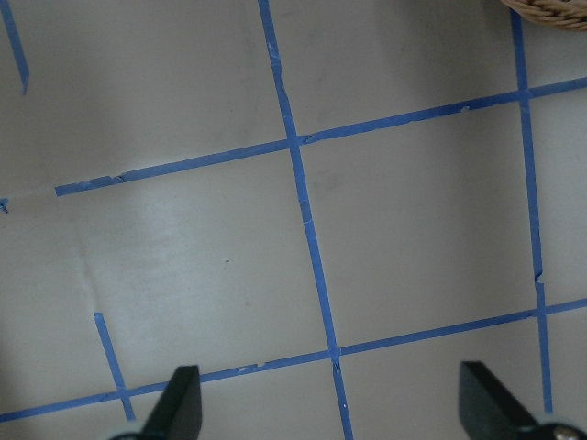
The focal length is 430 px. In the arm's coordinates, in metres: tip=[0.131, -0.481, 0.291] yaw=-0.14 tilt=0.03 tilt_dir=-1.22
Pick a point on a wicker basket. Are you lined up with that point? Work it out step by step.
Wicker basket: at (563, 14)
Spot straight below the gripper: (303, 236)
Gap right in the image ≈ 0.210 m
Gap up in the image ≈ 0.192 m
Image right, in the arm's axes = (cos(yaw), sin(yaw)) = (cos(-0.14), sin(-0.14)) = (0.990, -0.140)
Image up, in the arm's axes = (-sin(yaw), cos(yaw)) = (0.140, 0.990)
Move = gap right · image right + gap up · image up = 0.210 · (0.990, -0.140) + 0.192 · (0.140, 0.990) = (0.235, 0.161) m
Goal = tip + move = (0.131, -0.481) + (0.235, 0.161) = (0.366, -0.320) m
Distance to move = √(0.235² + 0.161²) = 0.285 m
Lined up (within 0.02 m)? 0.285 ≥ 0.02, so no
